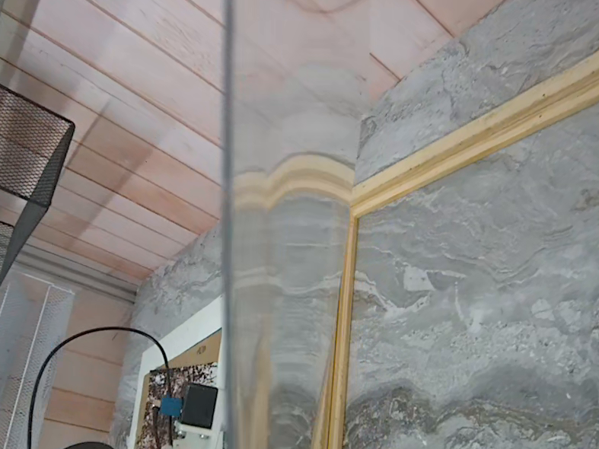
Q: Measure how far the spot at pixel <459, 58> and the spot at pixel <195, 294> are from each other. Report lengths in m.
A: Somewhere around 0.472 m.
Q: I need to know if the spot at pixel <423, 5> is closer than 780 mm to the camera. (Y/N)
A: Y
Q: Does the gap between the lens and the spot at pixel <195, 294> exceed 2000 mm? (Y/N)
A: N
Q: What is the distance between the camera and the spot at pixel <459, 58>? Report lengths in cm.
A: Looks like 49.8 cm.
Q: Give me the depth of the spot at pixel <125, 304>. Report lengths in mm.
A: Roughly 1018 mm from the viewpoint.
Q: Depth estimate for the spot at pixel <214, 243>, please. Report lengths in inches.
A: 31.1 in.
